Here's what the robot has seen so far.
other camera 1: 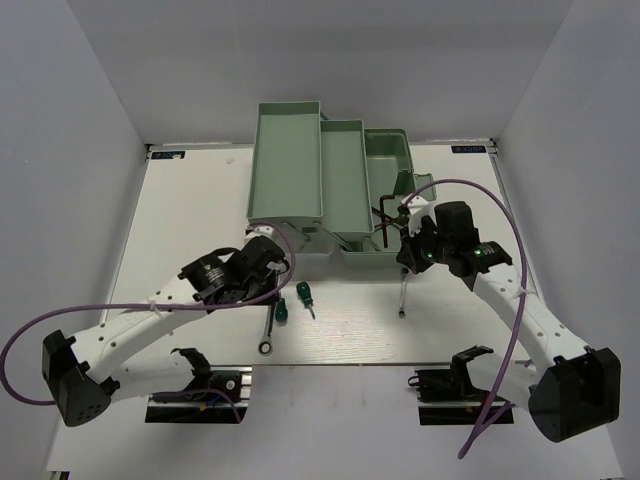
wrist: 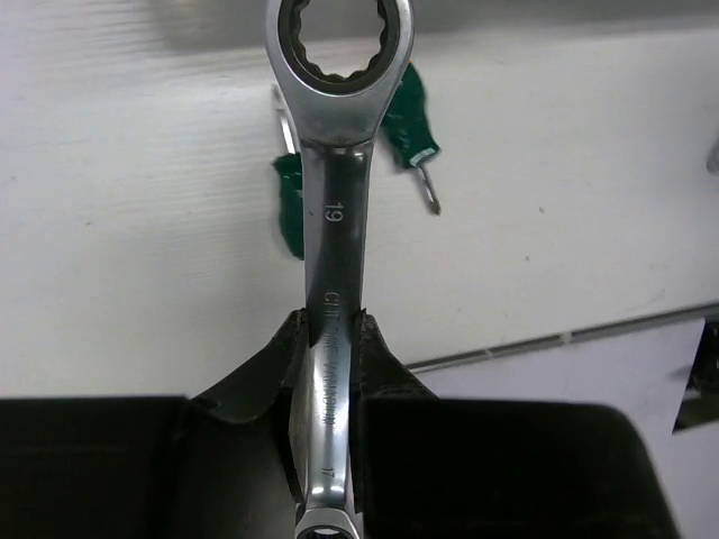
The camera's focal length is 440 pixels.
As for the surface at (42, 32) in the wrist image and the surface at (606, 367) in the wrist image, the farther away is the surface at (606, 367) in the wrist image.
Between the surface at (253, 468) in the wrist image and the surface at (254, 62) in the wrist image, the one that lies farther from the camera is the surface at (254, 62) in the wrist image.
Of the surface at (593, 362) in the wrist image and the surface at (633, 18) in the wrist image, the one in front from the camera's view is the surface at (633, 18) in the wrist image.
